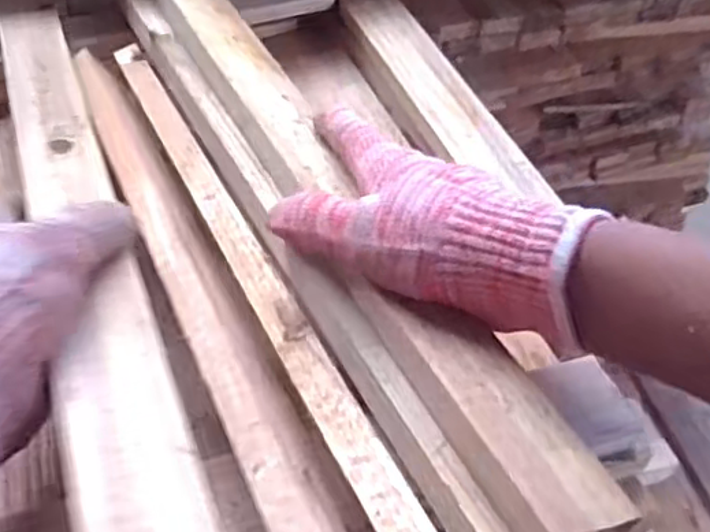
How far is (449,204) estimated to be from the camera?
1.108 feet

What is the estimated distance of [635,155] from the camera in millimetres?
962

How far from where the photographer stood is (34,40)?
506 millimetres

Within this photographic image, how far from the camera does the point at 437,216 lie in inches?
13.22

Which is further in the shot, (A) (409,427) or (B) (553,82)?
(B) (553,82)

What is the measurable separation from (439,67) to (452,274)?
26.8 cm

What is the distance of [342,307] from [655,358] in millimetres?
131

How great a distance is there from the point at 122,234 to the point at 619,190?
2.571 ft

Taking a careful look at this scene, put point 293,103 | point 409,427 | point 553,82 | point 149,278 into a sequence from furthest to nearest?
point 553,82
point 293,103
point 149,278
point 409,427

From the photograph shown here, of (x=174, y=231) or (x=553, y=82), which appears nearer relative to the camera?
(x=174, y=231)

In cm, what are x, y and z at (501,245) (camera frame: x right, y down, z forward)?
(5.7, -0.8, 32.5)

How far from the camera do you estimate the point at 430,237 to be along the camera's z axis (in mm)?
334

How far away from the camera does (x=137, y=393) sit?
0.286m

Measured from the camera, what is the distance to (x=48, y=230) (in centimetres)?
30.2

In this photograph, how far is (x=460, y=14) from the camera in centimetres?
80.3

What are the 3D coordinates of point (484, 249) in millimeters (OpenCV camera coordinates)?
(51, -7, 328)

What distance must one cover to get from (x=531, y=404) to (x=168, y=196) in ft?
0.686

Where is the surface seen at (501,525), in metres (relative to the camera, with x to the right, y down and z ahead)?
(0.052, 0.095, 0.304)

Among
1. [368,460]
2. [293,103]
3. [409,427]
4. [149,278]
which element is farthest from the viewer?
[293,103]

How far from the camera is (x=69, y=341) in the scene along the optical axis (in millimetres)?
297

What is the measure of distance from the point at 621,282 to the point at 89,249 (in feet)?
0.669

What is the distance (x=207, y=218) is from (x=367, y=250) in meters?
0.098

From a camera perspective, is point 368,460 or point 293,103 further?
point 293,103
